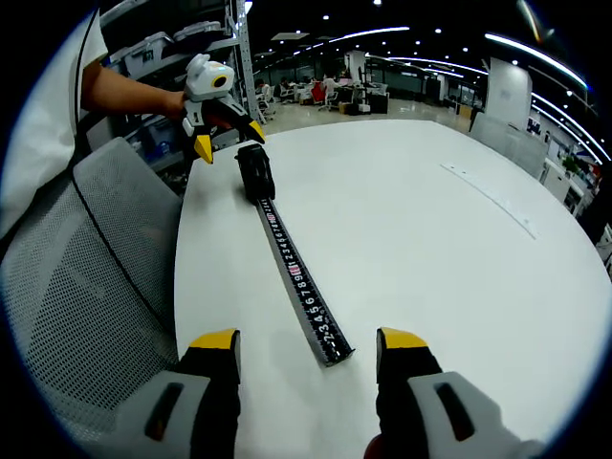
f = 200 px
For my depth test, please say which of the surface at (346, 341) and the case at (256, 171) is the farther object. Looks like the case at (256, 171).
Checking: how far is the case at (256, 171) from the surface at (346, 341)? Roughly 25.9 cm in a straight line.
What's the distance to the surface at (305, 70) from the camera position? Approximately 447.3 cm.
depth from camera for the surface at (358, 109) 373.6 cm, roughly.
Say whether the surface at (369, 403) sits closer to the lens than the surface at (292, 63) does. yes
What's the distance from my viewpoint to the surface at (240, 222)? About 29.0 cm.
